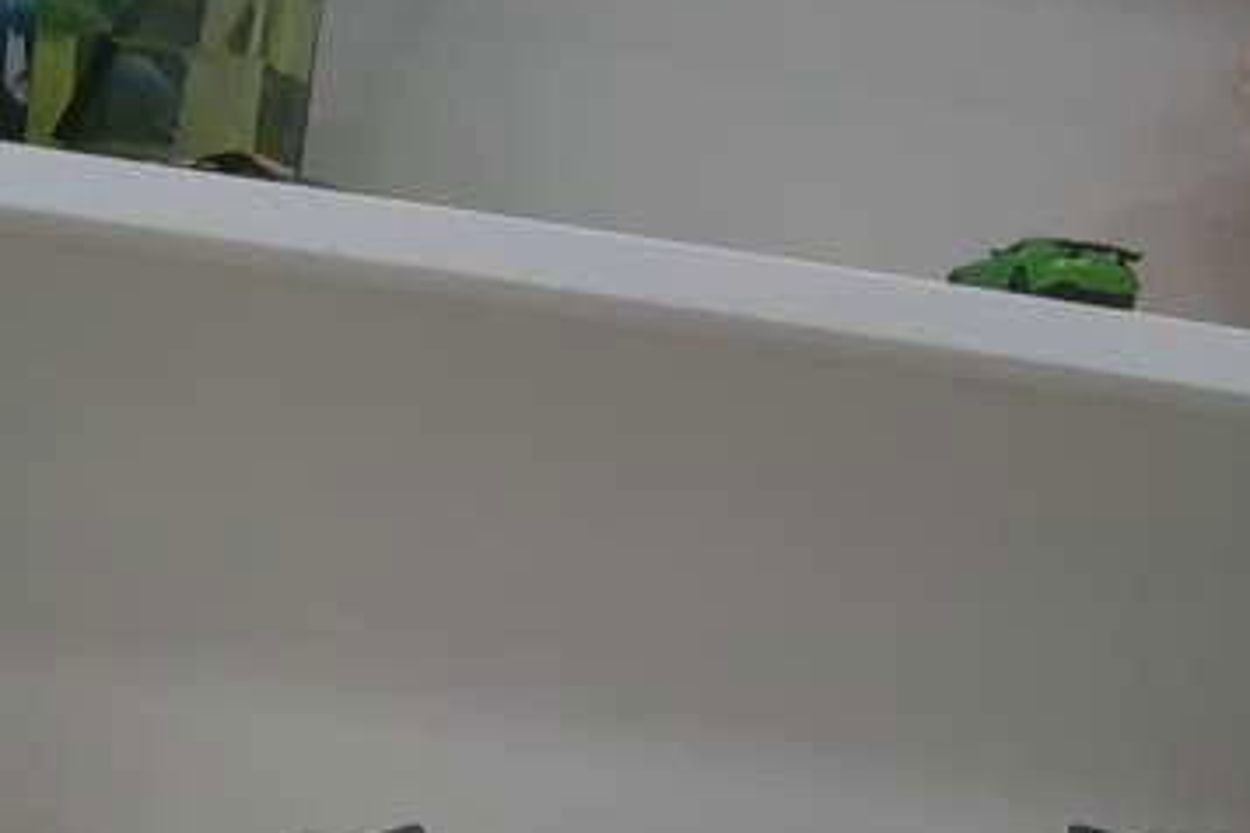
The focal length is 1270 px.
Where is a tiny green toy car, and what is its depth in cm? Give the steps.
Location: (1066, 271)
Edge pixels: (988, 259), (1141, 281)
Apparent size = √((1141 - 988)² + (281 - 259)²) = 155 px
Real size ≈ 4.5 cm
Depth = focal length × real size / apparent size = 1270 × 4.5 / 155 = 36.9 cm
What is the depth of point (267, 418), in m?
0.554
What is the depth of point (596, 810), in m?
0.569
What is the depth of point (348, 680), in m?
0.565
